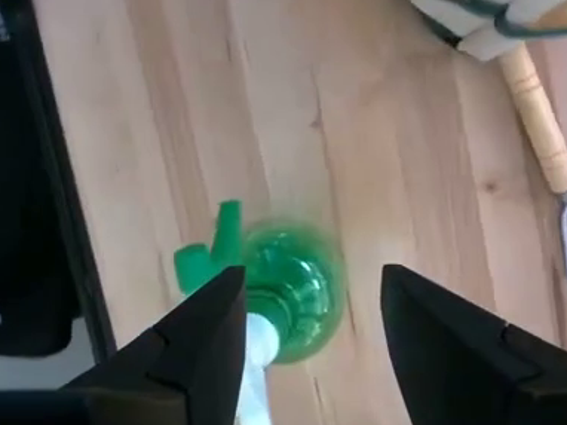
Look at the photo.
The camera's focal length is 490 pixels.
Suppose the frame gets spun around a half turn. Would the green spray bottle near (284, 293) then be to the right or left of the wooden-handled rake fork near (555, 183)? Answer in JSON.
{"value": "right"}
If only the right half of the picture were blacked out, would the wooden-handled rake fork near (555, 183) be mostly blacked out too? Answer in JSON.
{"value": "yes"}
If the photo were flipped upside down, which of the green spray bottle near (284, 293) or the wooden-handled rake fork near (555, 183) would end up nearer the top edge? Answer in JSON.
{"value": "the green spray bottle"}
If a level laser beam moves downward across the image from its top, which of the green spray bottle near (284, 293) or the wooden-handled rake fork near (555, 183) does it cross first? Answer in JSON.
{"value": "the wooden-handled rake fork"}
